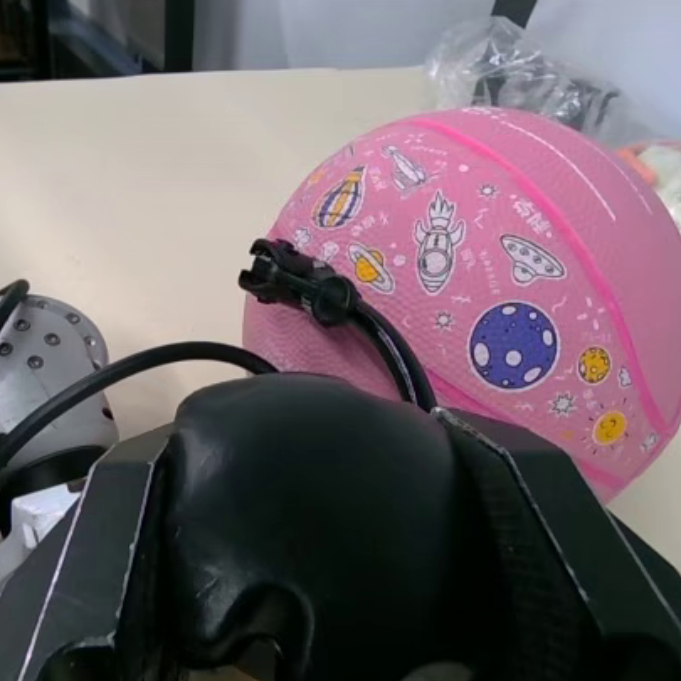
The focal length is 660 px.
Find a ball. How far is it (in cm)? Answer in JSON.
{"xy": [525, 261], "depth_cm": 20.1}
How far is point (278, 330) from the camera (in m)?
0.22
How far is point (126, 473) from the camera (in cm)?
7.5
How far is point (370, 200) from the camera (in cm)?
22.1
